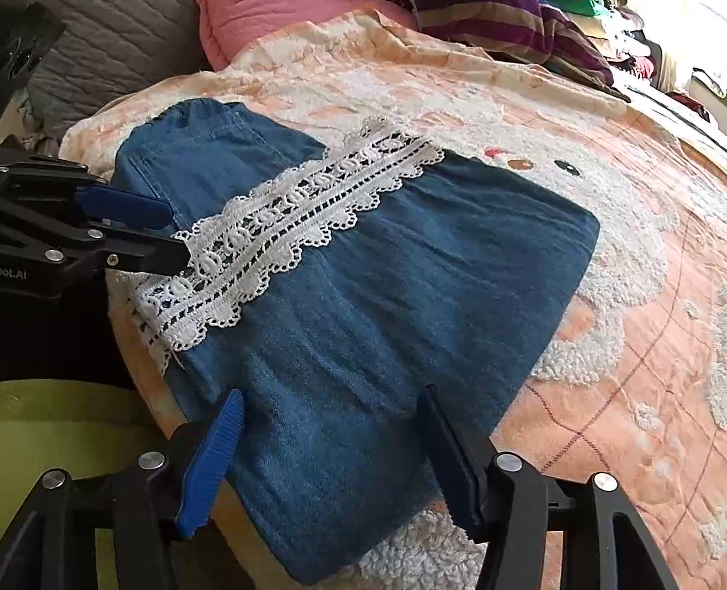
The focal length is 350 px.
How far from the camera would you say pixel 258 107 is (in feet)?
1.25

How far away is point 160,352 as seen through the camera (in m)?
0.14

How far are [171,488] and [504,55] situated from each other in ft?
2.83

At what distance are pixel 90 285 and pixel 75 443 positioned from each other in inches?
5.62

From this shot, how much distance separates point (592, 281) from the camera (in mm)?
187

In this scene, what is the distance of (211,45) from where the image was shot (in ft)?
1.66

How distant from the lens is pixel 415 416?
11.8cm

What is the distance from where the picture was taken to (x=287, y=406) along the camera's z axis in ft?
0.39

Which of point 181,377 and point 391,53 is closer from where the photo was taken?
point 181,377

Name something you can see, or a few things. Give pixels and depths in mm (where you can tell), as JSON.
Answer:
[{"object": "pink pillow", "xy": [282, 6], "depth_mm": 505}, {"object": "lace", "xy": [293, 223]}]

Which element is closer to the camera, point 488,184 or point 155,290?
point 155,290

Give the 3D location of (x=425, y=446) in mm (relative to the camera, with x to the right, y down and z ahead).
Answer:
(21, 48, 105)

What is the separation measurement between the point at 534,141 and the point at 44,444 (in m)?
0.49

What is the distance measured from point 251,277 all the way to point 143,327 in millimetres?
61

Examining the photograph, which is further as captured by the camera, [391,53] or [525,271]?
[391,53]

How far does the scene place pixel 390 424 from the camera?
118 millimetres

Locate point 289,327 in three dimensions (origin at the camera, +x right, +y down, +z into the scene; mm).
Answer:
(-29, 13, 138)

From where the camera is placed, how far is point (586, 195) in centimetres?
26.1
